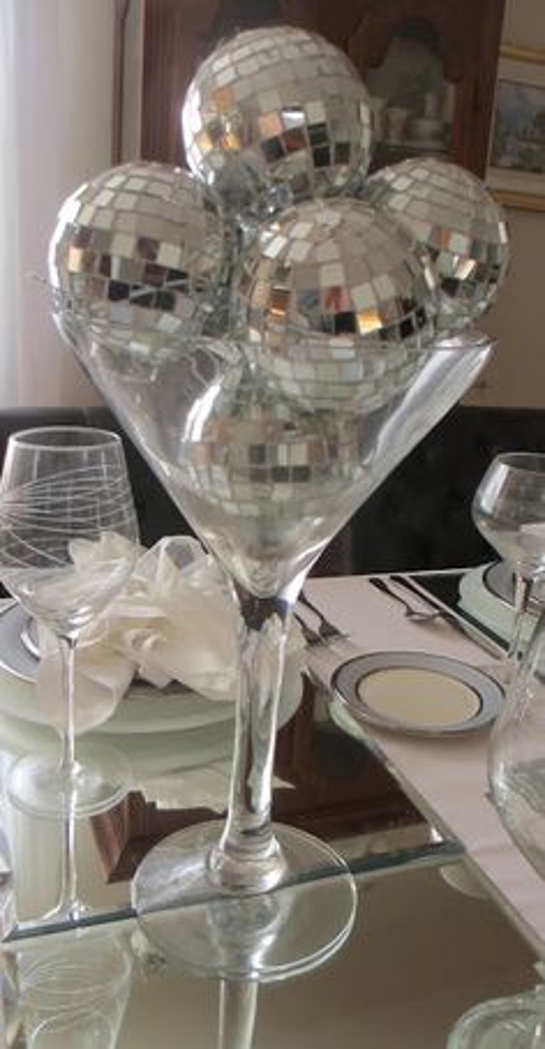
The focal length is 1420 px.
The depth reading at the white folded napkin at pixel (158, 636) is 105.9 cm.
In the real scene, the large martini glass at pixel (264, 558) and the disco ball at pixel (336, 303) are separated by 17.2 cm, point to point.
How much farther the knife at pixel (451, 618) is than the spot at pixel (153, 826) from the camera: 35.7 cm.
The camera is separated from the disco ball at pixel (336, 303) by 77.8 cm.
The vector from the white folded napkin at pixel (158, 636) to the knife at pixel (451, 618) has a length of 38.3 cm.
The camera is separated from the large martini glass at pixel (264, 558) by 86.8 cm.
